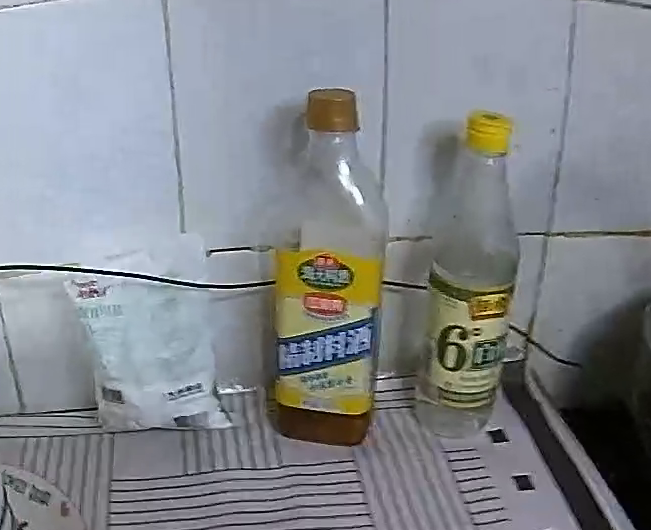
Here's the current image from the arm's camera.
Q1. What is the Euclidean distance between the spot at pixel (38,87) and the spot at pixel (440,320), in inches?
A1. 13.0 inches

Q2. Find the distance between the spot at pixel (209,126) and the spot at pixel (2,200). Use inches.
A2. 6.3 inches

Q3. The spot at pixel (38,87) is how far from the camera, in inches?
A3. 19.0 inches

